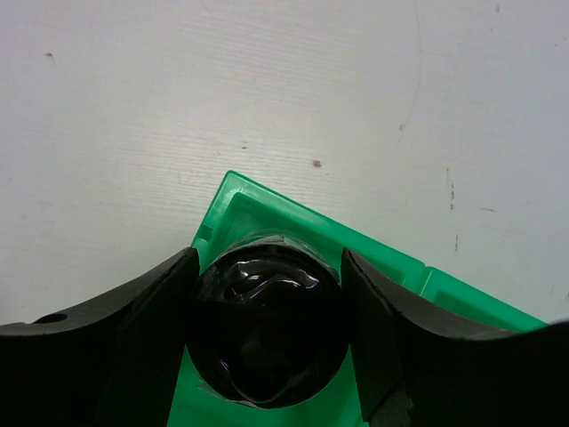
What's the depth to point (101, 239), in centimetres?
About 24.7 centimetres
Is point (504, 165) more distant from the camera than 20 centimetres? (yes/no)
Yes
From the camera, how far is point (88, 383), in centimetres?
About 6.7 centimetres
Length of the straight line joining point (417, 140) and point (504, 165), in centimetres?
About 7.6 centimetres
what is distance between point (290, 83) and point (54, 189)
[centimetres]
About 18.7 centimetres
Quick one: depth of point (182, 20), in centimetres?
About 25.6 centimetres
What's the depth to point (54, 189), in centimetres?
About 24.5 centimetres
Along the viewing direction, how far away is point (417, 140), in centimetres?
About 27.2 centimetres
